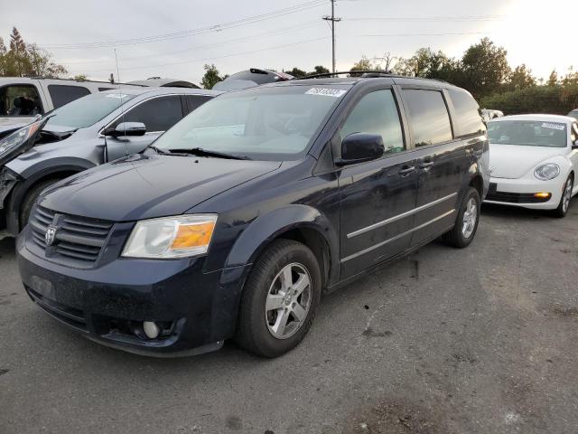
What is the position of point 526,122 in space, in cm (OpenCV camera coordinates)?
(403, -160, 763)

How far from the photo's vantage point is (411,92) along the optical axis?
4.00m

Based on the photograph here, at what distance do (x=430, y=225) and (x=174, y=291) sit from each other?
271 centimetres

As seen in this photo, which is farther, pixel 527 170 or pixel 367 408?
pixel 527 170

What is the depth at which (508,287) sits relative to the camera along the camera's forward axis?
3996 mm

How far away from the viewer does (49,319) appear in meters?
3.18

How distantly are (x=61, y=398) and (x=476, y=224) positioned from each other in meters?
4.52

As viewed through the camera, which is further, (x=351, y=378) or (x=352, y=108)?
(x=352, y=108)

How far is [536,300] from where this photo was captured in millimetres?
3750

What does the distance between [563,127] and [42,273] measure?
7.71 m

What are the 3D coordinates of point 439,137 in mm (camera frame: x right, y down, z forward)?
(1413, -743, 4234)

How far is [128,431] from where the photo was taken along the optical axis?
2133mm

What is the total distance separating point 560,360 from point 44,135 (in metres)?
5.28

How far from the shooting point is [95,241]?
2.38m

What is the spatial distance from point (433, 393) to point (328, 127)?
178 cm

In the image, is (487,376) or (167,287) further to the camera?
(487,376)

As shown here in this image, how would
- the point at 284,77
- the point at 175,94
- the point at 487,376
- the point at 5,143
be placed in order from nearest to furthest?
the point at 487,376, the point at 5,143, the point at 175,94, the point at 284,77

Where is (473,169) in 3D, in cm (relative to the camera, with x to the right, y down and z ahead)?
(198, -51, 483)

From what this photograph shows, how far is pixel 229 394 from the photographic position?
2.44 meters

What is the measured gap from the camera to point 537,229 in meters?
6.05

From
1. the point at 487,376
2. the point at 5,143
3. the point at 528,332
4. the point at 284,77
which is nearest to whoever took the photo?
the point at 487,376

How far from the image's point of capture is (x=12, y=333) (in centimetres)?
301

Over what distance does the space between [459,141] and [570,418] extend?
290 centimetres
